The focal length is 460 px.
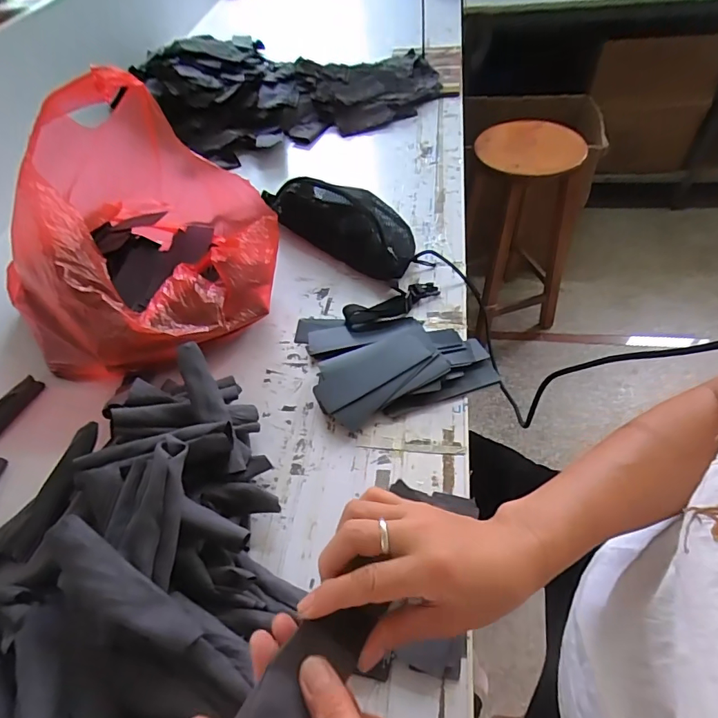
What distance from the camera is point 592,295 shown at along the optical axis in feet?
5.56

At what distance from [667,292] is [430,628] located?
1.84m

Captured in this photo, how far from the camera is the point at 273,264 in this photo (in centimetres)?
64.3

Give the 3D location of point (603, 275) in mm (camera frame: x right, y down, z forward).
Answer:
(918, -315, 1729)

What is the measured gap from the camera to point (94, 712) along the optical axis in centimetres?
35.4

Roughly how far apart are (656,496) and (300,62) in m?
1.19

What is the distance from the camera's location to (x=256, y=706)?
0.802 ft

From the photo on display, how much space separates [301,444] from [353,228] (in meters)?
0.36

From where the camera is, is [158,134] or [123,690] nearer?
[123,690]

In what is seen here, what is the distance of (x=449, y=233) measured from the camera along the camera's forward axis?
77.7 centimetres

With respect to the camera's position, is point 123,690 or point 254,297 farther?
point 254,297

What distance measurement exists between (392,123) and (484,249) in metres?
0.69

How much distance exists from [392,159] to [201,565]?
827 millimetres

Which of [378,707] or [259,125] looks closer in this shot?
[378,707]

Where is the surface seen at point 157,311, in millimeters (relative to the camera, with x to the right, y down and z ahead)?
(-252, -60, 575)

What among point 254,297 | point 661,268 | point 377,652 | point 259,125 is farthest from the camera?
point 661,268

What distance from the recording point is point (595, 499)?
333 millimetres

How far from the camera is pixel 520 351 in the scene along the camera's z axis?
1587mm

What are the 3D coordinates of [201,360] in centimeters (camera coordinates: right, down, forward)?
(-17.3, 0.2, 50.7)

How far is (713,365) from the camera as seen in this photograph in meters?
1.45

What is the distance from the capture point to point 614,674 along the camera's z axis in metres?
0.32

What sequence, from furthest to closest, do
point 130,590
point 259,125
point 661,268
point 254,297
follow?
point 661,268 > point 259,125 > point 254,297 > point 130,590

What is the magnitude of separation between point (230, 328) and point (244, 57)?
35.46 inches
